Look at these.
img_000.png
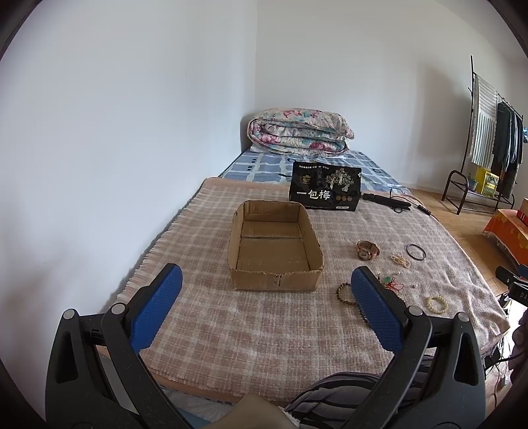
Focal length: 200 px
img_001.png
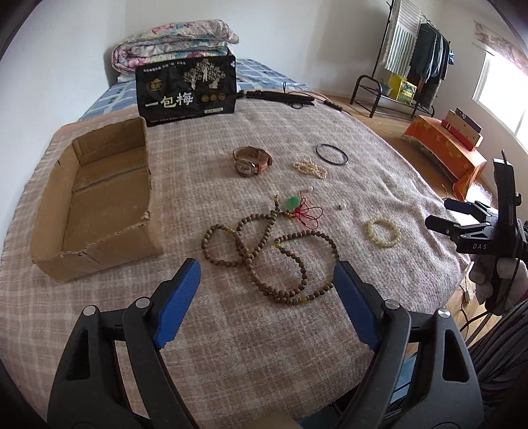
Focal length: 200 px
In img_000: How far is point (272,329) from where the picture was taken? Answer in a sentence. The depth is 29.1 cm.
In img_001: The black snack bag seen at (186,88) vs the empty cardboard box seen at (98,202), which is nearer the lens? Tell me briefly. The empty cardboard box, it seems.
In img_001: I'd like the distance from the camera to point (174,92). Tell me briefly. Depth: 36.8 cm.
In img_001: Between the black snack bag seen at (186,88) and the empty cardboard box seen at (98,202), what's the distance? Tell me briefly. Straight line: 31.0 cm.
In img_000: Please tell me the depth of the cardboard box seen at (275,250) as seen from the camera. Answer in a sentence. The depth is 46.3 cm.
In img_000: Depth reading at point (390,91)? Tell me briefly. Depth: 141.5 cm.
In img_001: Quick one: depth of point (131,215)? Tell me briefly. Roughly 22.0 cm from the viewpoint.
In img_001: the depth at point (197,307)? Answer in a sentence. The depth is 17.4 cm.
